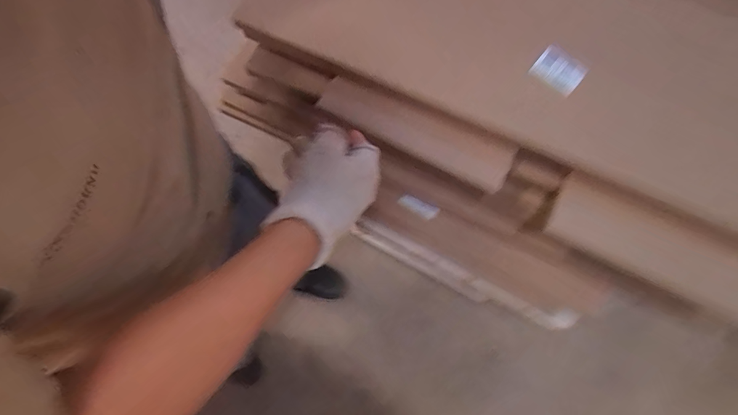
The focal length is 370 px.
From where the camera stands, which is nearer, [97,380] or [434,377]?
[97,380]

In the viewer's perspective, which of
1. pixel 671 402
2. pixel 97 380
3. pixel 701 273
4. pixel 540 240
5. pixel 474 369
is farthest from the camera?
pixel 474 369

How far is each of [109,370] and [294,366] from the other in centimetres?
101.1

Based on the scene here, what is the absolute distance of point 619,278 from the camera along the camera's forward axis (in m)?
0.507

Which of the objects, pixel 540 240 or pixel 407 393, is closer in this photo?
pixel 540 240

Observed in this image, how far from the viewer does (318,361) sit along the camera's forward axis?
116.3cm

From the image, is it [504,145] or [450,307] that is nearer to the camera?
[504,145]

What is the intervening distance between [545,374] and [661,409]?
0.240m

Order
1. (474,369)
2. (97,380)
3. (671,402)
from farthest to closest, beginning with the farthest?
(474,369), (671,402), (97,380)

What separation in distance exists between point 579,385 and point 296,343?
80.2 centimetres

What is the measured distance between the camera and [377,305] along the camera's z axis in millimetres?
1157

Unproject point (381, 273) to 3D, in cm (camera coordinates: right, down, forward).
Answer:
(3.9, 20.5, 115.4)

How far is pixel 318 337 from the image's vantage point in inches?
46.37

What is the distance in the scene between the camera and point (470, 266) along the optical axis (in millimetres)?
616

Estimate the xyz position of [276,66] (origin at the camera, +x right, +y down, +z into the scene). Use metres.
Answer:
(-0.132, -0.202, 0.530)

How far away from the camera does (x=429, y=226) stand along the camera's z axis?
24.28 inches

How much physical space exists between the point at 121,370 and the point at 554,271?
21.45 inches

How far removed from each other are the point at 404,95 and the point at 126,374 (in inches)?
16.05

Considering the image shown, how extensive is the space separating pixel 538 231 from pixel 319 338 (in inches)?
33.32

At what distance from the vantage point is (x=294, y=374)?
115.7cm

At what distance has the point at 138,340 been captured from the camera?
24.7 cm

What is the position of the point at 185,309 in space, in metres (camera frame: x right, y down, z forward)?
(-0.130, 0.072, 0.261)

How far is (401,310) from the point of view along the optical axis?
1133 mm
